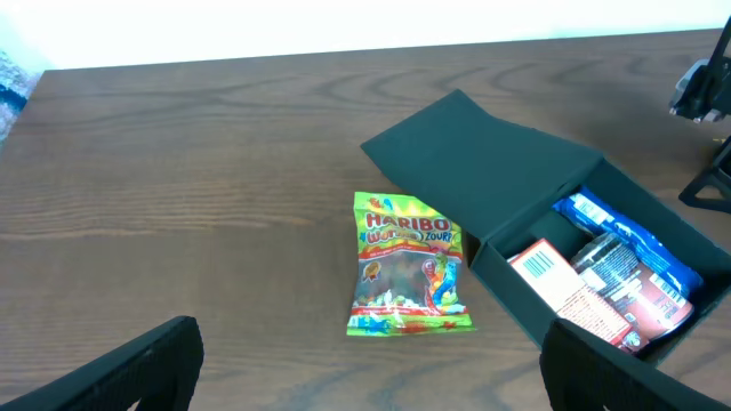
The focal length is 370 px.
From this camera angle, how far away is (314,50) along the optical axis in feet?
2.19

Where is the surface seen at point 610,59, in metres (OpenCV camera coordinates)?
(0.415, -0.250, 0.628)

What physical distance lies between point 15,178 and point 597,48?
97.0cm

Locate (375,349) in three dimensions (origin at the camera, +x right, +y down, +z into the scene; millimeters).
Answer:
(8, 163, 418)

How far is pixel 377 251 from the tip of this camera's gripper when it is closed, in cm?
35.6

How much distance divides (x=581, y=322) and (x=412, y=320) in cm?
17.4

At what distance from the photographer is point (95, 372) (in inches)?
2.53

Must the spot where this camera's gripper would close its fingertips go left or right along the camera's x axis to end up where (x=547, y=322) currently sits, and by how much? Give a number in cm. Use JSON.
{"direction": "right", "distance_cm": 18.1}

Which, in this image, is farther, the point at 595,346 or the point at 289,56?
the point at 289,56

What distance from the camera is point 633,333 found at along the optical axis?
378 mm

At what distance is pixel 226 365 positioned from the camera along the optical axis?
416mm

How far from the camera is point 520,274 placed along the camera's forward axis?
37.3 cm

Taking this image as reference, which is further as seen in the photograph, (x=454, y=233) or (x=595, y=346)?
(x=454, y=233)

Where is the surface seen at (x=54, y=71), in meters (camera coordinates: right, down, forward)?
(-0.576, -0.247, 0.673)

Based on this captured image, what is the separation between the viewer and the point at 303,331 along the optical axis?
0.43 meters

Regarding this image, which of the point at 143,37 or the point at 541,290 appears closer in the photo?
the point at 541,290

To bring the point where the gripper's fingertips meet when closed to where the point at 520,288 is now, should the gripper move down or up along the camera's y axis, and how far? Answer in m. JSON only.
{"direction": "down", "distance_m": 0.051}

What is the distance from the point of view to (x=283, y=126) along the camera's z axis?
58.6 cm

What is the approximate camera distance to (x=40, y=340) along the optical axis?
0.44 m

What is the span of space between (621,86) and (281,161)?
0.56 metres

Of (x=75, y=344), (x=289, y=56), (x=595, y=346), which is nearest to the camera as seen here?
(x=595, y=346)

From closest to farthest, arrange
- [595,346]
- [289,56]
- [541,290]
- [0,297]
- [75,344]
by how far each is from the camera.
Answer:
[595,346], [541,290], [75,344], [0,297], [289,56]

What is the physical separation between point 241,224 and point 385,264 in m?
0.21

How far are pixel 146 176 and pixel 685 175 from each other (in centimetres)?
77.4

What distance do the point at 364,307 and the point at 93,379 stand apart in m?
0.37

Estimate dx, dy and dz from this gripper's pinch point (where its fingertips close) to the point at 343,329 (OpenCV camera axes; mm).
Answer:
(-28, 110, 335)

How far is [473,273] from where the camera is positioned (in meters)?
0.46
